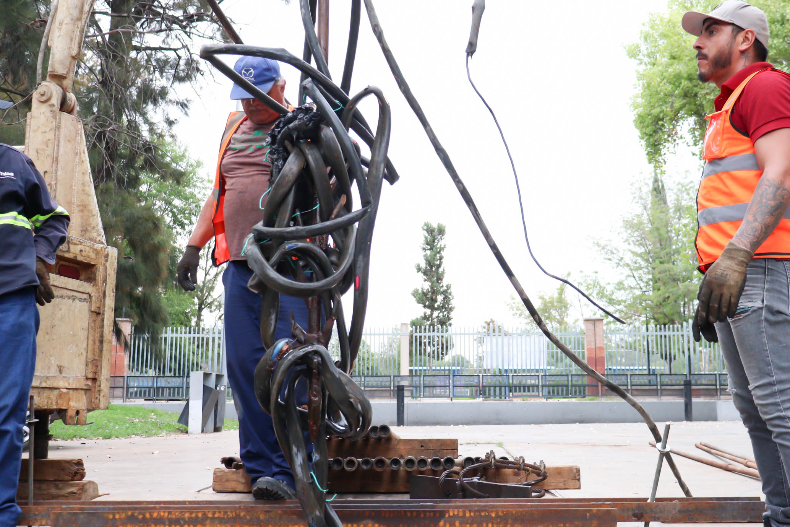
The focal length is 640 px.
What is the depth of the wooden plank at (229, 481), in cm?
306.4
